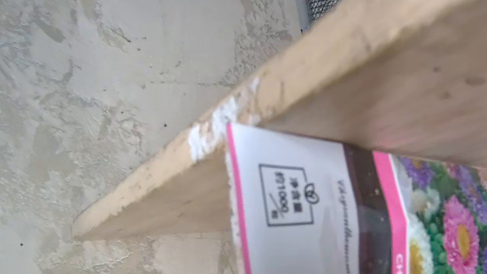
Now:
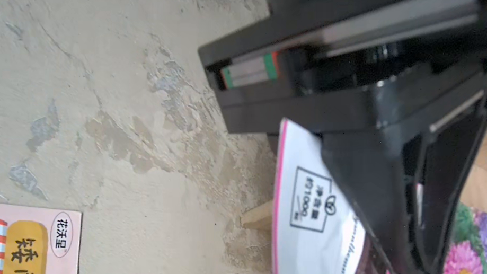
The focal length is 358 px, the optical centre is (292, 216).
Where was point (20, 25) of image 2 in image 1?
out of view
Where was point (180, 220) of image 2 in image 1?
out of view
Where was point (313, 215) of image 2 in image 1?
moved
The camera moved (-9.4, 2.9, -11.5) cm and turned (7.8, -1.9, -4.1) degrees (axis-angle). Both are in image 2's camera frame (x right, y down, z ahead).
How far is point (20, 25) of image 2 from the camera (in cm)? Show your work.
Same point in image 1: out of view, so can't triangulate
Estimated depth ≈ 27.0 cm
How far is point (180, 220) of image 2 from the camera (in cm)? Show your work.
Same point in image 1: out of view, so can't triangulate
Estimated depth ≈ 32.3 cm
